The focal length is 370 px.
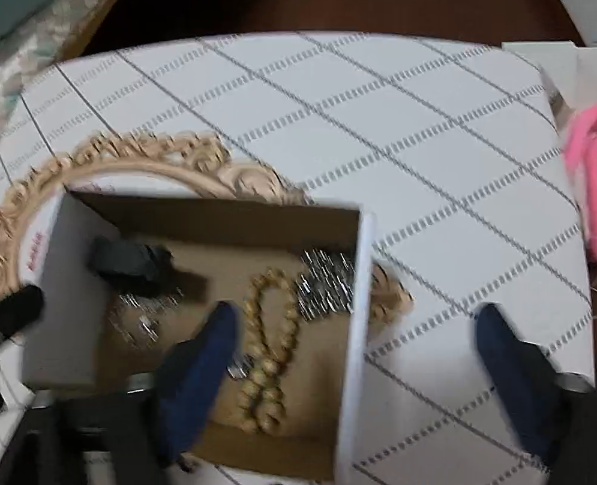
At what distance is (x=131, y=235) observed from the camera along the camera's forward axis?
0.238 metres

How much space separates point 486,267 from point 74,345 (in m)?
0.270

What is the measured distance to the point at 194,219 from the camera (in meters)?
0.201

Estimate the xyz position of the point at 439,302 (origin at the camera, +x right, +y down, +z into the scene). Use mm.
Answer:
(84, 38, 211)

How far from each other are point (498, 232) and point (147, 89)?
0.311 meters

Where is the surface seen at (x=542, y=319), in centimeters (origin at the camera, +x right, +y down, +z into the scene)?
(15.3, 5.4, 19.6)

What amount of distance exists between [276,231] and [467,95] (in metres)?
0.188

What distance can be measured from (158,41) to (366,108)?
3.305 feet

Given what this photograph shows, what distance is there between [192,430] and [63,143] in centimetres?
32.1

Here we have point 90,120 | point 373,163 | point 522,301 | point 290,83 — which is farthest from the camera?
point 90,120

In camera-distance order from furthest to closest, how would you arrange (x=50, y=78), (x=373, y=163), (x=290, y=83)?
(x=50, y=78) → (x=290, y=83) → (x=373, y=163)

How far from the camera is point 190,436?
8.1 centimetres

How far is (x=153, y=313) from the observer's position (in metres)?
0.231

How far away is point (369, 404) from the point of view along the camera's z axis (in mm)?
199

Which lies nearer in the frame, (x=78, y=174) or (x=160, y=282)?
(x=160, y=282)

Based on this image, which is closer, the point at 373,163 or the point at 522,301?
the point at 522,301

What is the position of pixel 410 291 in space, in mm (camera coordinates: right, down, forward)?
(67, 31, 216)

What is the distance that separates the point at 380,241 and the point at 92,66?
0.348m

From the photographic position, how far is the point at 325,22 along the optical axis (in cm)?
90.6

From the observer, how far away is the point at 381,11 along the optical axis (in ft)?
2.953

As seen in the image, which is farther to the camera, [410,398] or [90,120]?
[90,120]

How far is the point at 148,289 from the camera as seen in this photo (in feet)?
0.721

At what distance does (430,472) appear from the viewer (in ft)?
0.592
